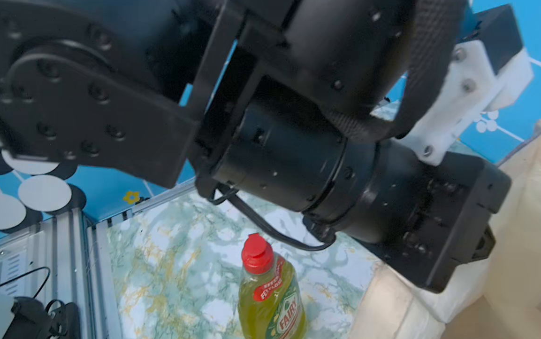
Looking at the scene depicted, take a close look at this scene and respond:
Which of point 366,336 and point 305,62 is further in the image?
point 366,336

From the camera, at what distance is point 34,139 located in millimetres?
118

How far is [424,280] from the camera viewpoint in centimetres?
14.4

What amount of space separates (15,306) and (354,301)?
0.409 meters

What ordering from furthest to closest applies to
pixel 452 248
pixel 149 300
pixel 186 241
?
pixel 186 241 > pixel 149 300 > pixel 452 248

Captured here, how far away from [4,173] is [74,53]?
0.589 m

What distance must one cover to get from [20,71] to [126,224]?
0.533 metres

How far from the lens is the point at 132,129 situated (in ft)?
0.367

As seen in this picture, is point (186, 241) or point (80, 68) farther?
point (186, 241)

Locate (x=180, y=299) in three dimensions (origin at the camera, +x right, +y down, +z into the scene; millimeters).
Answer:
(-133, 184, 464)

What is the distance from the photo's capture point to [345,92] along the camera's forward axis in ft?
0.366

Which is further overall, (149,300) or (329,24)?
(149,300)

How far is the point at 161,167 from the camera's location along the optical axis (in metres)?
0.121

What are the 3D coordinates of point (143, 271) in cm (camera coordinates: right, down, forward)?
(-20.5, 15.7, 50.9)

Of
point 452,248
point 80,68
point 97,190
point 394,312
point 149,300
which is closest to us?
point 80,68

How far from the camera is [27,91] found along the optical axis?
107 millimetres

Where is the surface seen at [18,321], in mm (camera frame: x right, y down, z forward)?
(-269, 153, 336)

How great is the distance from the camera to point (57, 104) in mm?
108

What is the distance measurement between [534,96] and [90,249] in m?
0.774

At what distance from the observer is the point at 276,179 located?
14.1 cm

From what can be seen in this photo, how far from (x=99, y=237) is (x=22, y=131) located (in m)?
0.520

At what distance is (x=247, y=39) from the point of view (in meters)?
0.107

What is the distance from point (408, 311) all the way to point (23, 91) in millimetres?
215
